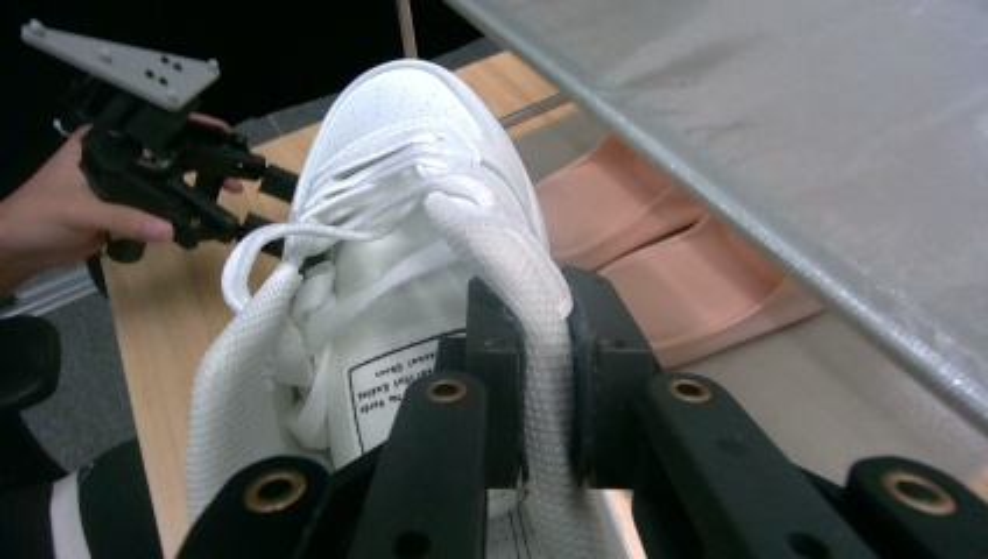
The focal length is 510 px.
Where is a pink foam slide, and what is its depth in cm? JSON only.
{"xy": [709, 296], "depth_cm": 36.0}
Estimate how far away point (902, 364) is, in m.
0.161
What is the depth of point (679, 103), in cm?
23.6
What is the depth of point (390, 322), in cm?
13.2
